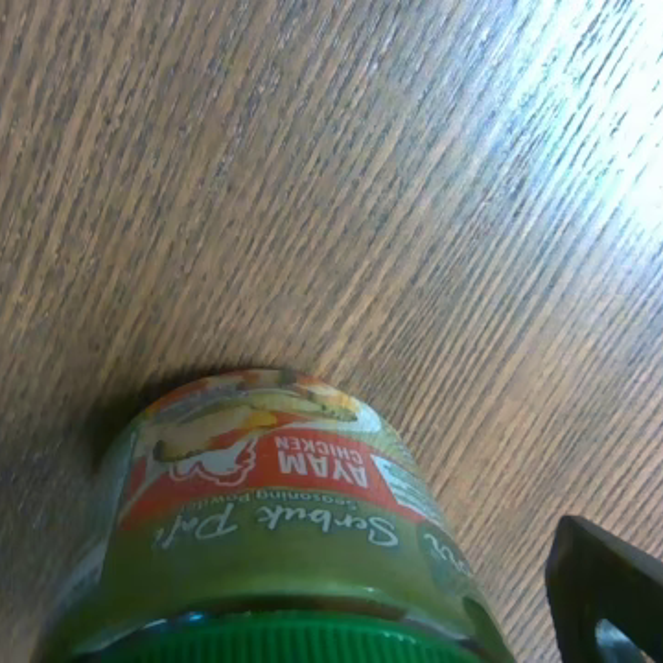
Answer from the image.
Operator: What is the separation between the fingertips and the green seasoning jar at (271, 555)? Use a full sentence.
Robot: The Euclidean distance from the gripper fingertips to the green seasoning jar at (271, 555) is 3.1 centimetres.
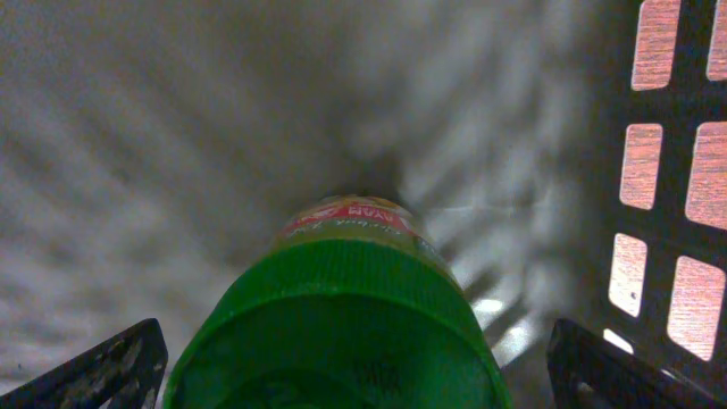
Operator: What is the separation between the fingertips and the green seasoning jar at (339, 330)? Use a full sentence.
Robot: The Euclidean distance from the gripper fingertips to the green seasoning jar at (339, 330) is 3.0 centimetres.
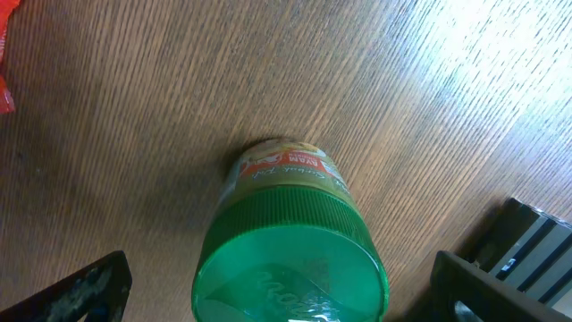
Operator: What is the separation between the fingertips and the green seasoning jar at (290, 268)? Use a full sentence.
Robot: The Euclidean distance from the gripper fingertips to the green seasoning jar at (290, 268) is 0.6 centimetres.
